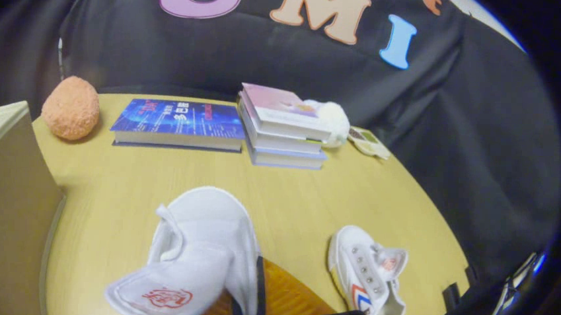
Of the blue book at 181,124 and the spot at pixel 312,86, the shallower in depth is the blue book at 181,124.
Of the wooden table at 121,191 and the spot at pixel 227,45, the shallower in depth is the wooden table at 121,191.
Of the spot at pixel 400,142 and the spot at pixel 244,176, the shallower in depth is the spot at pixel 244,176.
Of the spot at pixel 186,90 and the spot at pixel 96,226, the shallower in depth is the spot at pixel 96,226.
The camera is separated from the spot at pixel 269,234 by 0.29 meters.
